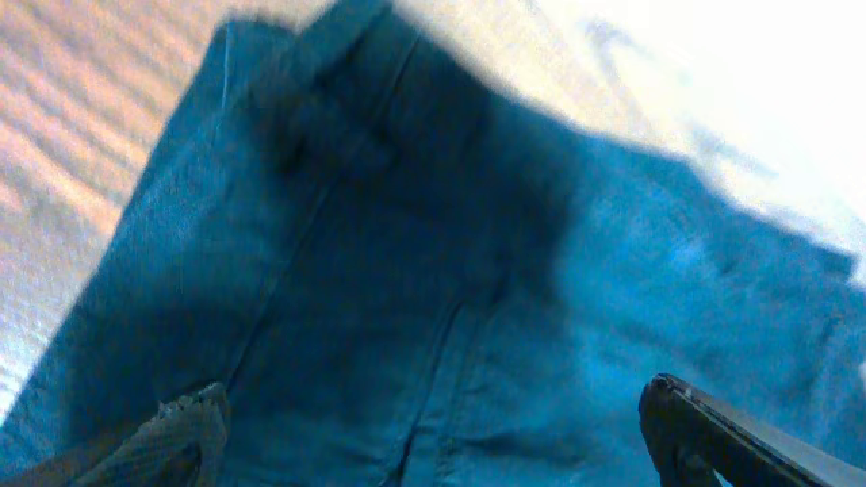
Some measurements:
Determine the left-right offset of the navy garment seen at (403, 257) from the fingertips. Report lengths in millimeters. About 13 millimeters left, I think.
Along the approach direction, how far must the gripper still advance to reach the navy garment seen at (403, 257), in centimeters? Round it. Approx. 9 centimeters.
